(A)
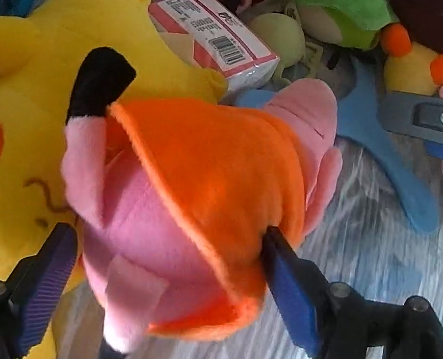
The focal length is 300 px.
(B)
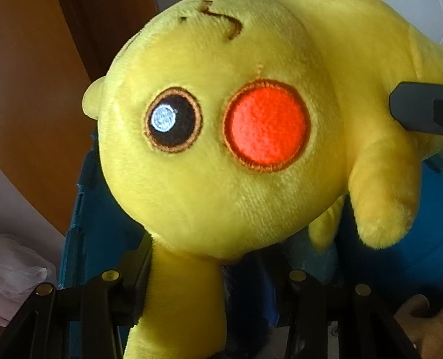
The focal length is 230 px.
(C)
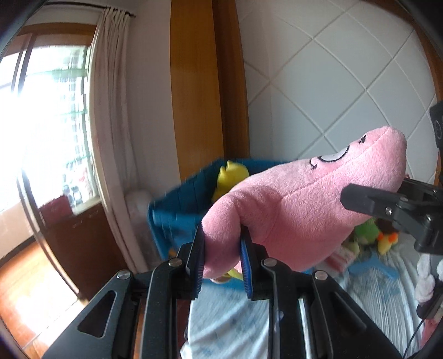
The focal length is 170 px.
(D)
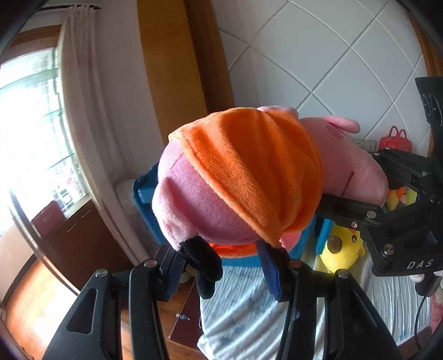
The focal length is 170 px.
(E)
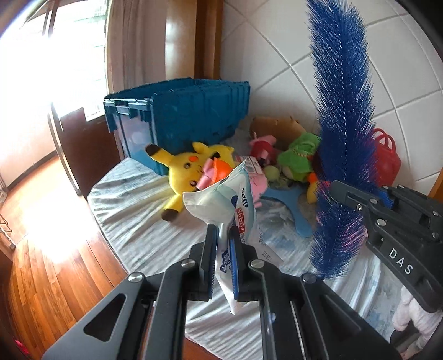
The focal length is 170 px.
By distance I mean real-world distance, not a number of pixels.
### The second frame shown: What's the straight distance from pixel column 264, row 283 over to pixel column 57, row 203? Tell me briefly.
Close to 49.5cm.

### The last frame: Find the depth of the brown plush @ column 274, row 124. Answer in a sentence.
It's roughly 73.3cm from the lens.

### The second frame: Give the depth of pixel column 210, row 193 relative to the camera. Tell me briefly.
7.4cm or so.

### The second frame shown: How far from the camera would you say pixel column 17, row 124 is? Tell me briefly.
Maybe 26.2cm.

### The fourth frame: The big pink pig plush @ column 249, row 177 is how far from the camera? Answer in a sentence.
Its depth is about 7.3cm.

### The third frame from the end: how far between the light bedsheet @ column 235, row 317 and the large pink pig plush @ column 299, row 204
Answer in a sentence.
They're about 43.9cm apart.

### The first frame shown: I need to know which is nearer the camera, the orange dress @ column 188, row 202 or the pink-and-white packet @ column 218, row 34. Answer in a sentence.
The nearer one is the orange dress.

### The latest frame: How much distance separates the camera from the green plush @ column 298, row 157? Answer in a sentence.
The depth is 55.7cm.

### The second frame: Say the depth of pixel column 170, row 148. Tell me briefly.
Depth: 7.2cm.

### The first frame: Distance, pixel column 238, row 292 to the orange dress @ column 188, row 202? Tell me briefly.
roughly 3.9cm

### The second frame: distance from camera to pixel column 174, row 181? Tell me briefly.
Roughly 7.5cm.

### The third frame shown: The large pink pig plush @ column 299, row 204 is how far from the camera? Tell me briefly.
Close to 12.1cm.

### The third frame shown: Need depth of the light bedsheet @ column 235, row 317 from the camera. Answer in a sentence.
That's 37.6cm.

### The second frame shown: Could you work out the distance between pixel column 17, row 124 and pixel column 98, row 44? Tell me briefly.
About 19.7cm, straight-line.

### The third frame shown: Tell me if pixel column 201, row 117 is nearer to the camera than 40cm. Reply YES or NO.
NO

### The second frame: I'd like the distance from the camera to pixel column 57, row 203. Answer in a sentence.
Pixel column 57, row 203 sits about 40.6cm away.

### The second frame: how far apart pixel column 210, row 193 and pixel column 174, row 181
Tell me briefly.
approx 1.3cm

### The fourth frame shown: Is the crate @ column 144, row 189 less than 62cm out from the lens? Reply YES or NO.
YES

